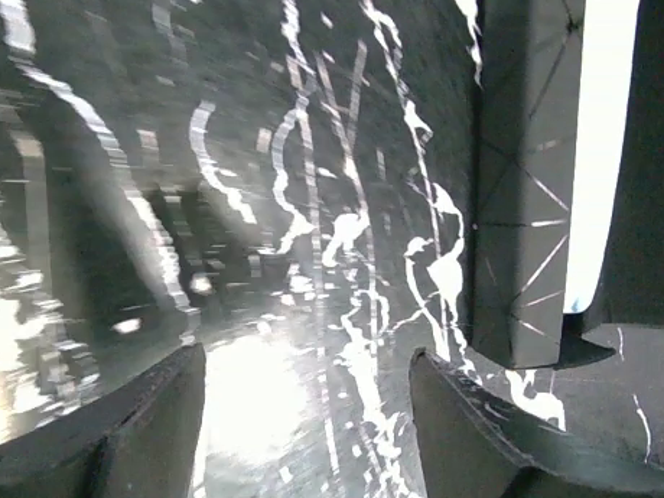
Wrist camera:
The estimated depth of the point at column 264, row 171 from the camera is 0.19m.
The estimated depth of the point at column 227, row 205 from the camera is 0.19m.
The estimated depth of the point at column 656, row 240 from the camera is 0.25m.
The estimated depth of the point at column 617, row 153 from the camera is 0.23m.
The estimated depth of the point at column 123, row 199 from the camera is 0.17m.
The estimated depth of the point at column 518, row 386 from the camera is 0.25m.
